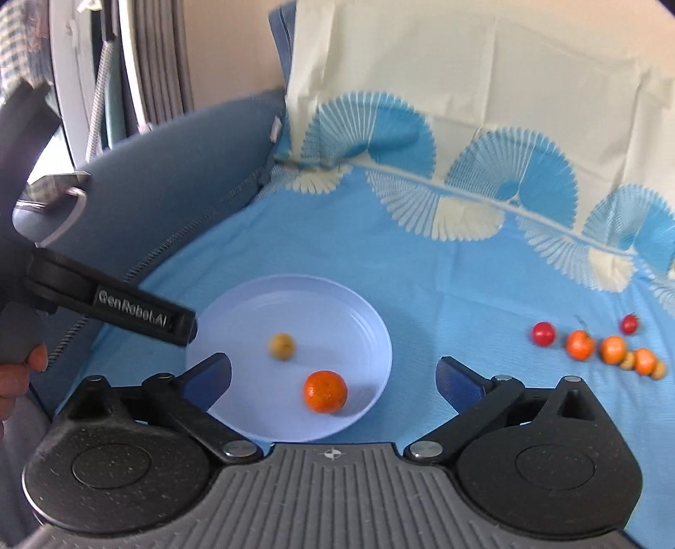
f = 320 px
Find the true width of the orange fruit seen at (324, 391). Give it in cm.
3.7
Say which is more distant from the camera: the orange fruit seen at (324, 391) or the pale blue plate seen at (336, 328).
pale blue plate
